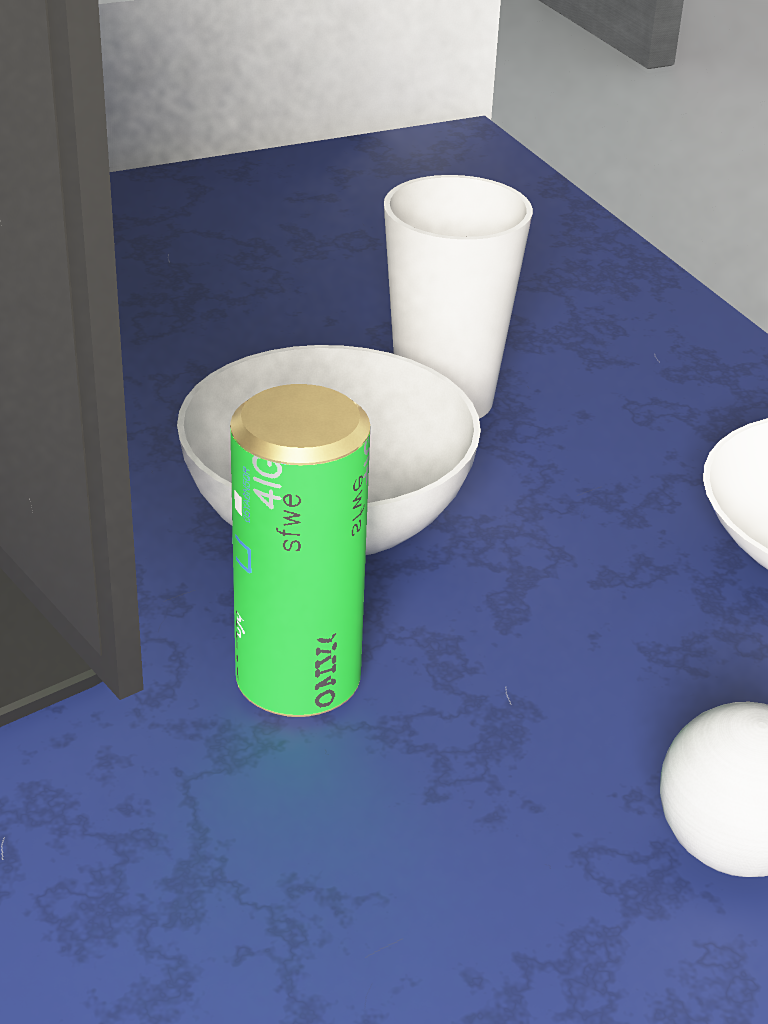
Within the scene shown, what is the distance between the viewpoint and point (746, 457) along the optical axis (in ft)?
2.632

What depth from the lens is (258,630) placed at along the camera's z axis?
64.7 centimetres

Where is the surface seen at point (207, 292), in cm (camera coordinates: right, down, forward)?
(-10.5, -13.1, 96.9)

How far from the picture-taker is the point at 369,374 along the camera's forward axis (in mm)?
814

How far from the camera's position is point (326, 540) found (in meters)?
0.618

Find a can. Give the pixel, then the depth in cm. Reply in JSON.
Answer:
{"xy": [299, 547], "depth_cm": 61.7}

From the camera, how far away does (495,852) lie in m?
0.617

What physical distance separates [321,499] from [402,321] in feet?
0.810

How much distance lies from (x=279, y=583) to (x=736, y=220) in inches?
82.11

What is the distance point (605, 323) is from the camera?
956mm

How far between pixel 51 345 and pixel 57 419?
2.3 centimetres

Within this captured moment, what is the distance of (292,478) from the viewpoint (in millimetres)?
598

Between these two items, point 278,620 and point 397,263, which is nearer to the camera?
point 278,620

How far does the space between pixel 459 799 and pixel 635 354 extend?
371 millimetres

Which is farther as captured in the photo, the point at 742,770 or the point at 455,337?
the point at 455,337

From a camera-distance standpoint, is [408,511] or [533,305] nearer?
[408,511]

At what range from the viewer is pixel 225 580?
0.745m

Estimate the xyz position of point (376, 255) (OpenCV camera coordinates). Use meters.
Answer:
(-0.005, -0.161, 1.016)
